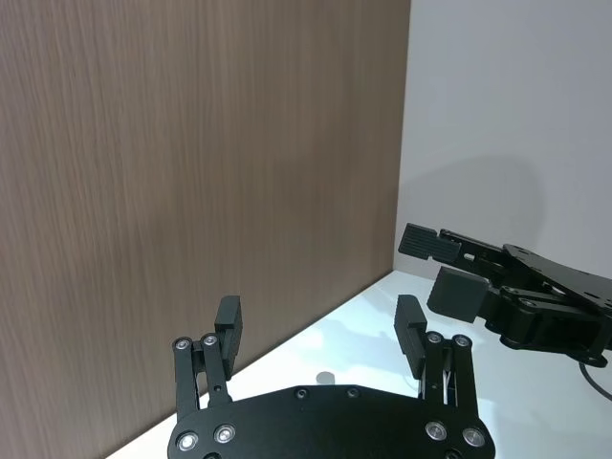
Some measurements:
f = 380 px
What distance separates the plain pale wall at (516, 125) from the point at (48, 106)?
628 millimeters.

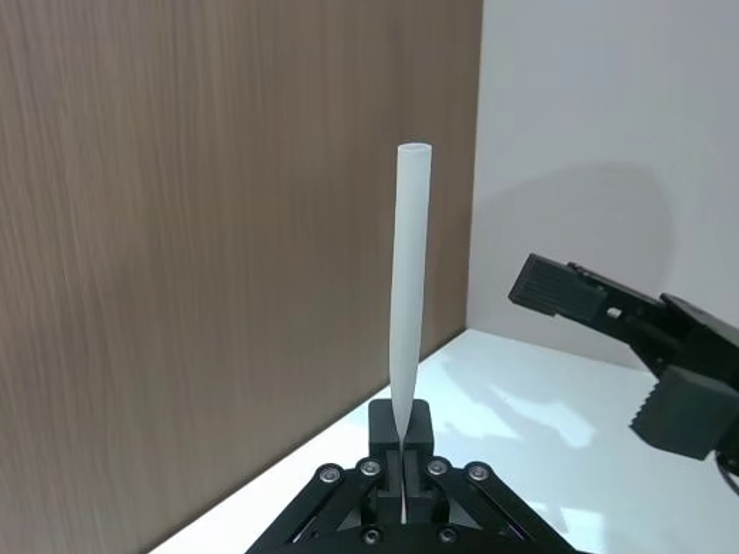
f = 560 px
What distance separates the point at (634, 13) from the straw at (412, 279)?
606 millimeters.

